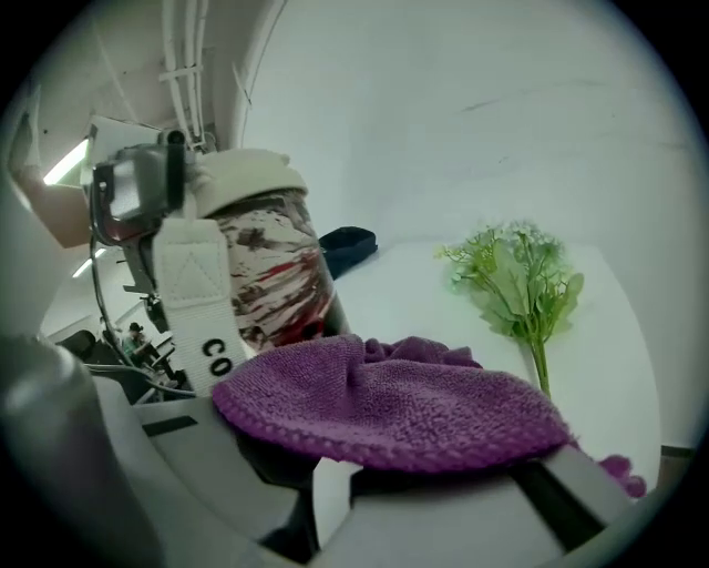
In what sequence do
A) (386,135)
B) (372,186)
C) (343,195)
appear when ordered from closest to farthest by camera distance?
(386,135) → (372,186) → (343,195)

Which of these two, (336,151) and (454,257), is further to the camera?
(336,151)

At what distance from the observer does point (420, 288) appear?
0.851 ft

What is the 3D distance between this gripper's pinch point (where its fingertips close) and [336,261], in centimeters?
36.2

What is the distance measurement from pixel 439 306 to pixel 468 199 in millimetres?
315

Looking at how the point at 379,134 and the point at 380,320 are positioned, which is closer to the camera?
the point at 380,320

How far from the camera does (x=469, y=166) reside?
0.971ft

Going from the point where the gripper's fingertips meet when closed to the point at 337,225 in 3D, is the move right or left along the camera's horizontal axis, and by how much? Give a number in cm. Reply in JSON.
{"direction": "left", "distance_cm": 7.7}

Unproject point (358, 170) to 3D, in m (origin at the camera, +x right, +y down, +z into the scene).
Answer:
(0.015, -0.415, 0.545)

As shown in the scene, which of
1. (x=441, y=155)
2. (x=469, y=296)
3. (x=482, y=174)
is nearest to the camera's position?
(x=469, y=296)

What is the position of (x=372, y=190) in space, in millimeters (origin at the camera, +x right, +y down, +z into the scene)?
(65, -330, 545)

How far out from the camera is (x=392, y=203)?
1.685ft

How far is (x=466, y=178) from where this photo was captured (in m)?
0.313

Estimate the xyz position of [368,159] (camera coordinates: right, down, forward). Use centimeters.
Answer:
(4.8, -42.1, 49.0)

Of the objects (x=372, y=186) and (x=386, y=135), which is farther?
(x=372, y=186)

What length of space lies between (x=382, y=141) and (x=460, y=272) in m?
0.477

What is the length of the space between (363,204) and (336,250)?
27.5 centimetres

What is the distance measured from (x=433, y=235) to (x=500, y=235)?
1.031ft

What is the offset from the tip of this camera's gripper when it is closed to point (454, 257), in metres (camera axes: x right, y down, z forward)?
(0.136, -0.086, 0.088)

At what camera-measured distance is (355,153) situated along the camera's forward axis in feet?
1.685

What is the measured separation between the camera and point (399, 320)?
0.711ft

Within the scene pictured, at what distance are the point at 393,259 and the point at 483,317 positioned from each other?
285 millimetres

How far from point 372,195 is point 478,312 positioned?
1.735ft

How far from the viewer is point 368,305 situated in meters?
0.274

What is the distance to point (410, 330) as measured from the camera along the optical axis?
0.638ft

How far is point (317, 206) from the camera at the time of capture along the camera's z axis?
871 mm
